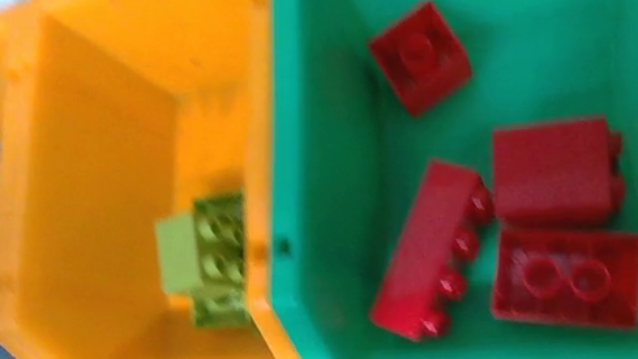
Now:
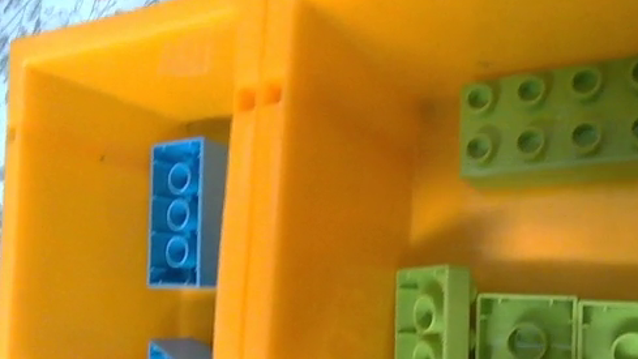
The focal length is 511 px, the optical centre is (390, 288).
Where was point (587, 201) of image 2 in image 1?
hidden
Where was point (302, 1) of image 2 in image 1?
[45, 16]
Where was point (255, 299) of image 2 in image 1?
[16, 195]
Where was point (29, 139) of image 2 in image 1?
out of view
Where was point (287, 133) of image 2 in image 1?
[37, 93]
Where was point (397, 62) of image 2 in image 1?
[135, 62]
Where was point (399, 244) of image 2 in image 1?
[161, 192]
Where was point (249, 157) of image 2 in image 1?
[14, 110]
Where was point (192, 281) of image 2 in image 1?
hidden
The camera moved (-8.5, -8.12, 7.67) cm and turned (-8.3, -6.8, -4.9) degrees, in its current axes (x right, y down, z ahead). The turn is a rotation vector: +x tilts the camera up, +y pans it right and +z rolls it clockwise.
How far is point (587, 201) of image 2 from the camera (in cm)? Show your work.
Match in image 1: hidden, so can't triangulate
Depth ≈ 16.8 cm
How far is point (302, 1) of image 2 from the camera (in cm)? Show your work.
Match in image 1: (45, 16)
Lens distortion: small
With the camera's turn undone = (45, 16) rotated by (8.3, 6.8, 4.9) degrees = (127, -91)
Parallax in x = 127 - 302 = -175 px
Pixels from centre = 127 - 390 = -263 px
Depth = (focal length · move right - pixels from centre · move ahead) / parallax = (511 · (-8.5) - (-263) · 7.67) / (-175) = (-4343.5 - (-2017.21)) / (-175) = -2326.29 / (-175) = 13.3 cm
